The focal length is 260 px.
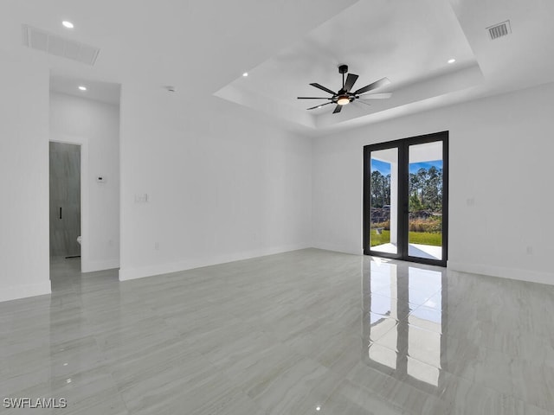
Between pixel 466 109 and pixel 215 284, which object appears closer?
pixel 215 284

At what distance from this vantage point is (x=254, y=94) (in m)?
5.27

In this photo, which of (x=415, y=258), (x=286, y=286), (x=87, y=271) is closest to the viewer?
(x=286, y=286)

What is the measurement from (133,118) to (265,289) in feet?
11.4

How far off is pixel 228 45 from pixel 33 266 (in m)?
3.84

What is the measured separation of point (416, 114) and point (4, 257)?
7226mm

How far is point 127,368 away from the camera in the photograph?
1908 mm

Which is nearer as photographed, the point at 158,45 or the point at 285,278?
the point at 158,45

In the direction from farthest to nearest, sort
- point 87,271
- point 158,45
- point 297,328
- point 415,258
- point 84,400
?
point 415,258
point 87,271
point 158,45
point 297,328
point 84,400

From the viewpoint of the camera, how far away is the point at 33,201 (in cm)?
349

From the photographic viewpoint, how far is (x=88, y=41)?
3.00 meters

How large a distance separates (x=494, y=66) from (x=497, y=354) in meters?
3.64

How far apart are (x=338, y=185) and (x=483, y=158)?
9.93 ft

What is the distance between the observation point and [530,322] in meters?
2.68

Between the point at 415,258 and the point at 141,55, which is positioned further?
the point at 415,258

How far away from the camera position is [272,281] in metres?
4.14

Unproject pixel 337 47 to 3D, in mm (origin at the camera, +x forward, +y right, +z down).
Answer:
(3641, 842, -2248)

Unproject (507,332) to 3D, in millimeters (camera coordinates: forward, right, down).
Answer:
(2463, 2185, 1185)

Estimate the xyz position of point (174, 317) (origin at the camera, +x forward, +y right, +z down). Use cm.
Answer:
(279, -110, 118)

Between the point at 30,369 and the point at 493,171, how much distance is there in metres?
6.43

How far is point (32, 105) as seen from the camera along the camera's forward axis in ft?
11.4

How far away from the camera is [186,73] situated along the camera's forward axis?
3799 mm

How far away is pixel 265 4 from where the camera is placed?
8.02 ft
